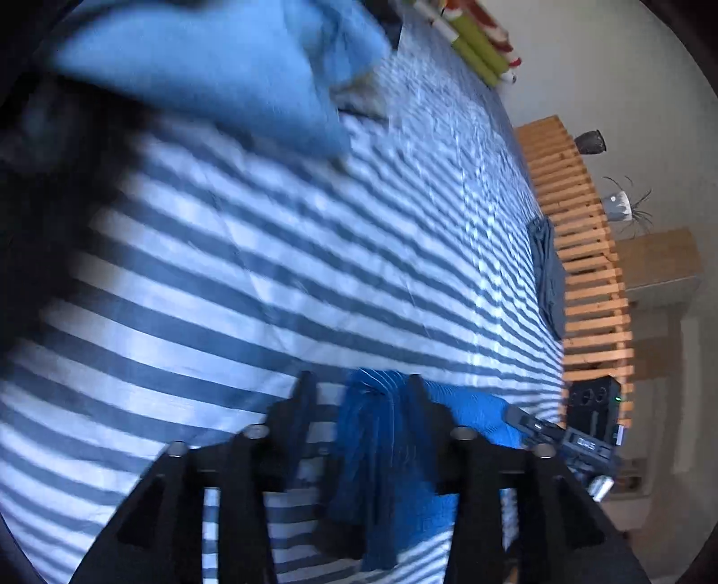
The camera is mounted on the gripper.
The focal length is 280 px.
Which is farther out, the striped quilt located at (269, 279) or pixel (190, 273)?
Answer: The striped quilt located at (269, 279).
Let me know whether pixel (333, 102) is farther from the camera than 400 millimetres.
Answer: Nope.
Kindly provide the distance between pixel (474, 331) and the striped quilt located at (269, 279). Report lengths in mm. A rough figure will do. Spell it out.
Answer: Two hundred fourteen millimetres.
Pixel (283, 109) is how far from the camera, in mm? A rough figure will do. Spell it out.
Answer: One hundred three millimetres.
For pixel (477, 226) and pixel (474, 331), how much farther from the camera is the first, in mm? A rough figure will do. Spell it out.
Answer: Forty-five millimetres.
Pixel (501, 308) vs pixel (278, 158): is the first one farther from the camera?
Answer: Yep.
